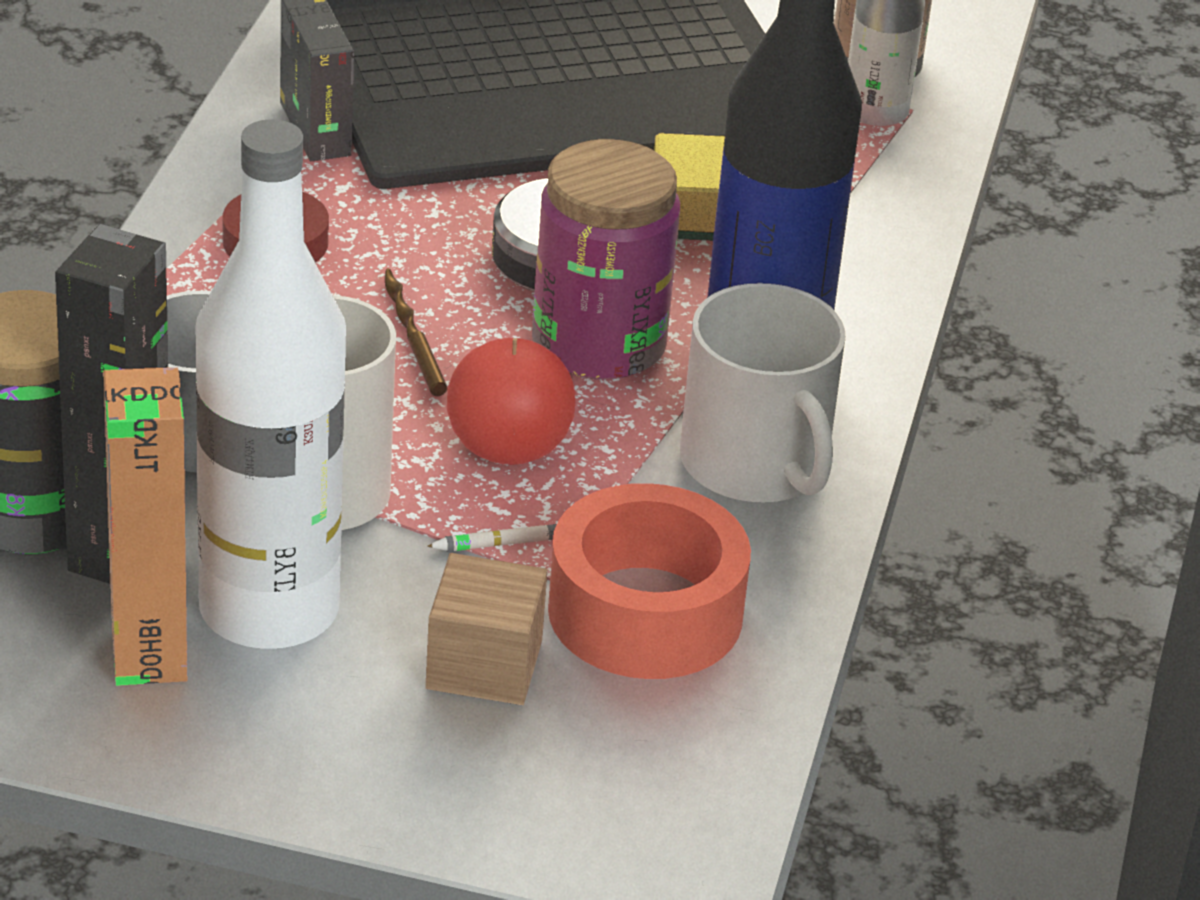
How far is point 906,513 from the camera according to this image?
9.492 ft

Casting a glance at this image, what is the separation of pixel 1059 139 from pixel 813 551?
158.4 centimetres

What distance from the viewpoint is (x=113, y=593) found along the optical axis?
67.41 inches

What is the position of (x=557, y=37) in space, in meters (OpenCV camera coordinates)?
(-0.029, -0.279, 2.259)

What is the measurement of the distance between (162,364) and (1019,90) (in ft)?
6.029

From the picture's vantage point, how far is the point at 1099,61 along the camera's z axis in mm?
3501

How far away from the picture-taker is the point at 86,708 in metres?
1.738

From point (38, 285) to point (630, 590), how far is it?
1.425 meters

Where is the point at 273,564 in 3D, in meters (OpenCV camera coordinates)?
(-0.171, 0.060, 1.747)

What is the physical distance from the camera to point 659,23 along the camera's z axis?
2.281m

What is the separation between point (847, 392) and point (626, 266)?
165mm

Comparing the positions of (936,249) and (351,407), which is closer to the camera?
(351,407)

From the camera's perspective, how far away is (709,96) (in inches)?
87.21

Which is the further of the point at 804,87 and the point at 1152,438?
the point at 1152,438

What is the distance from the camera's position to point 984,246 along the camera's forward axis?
10.564 ft

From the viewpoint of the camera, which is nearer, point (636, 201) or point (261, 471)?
point (261, 471)

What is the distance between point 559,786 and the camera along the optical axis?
171.6 centimetres
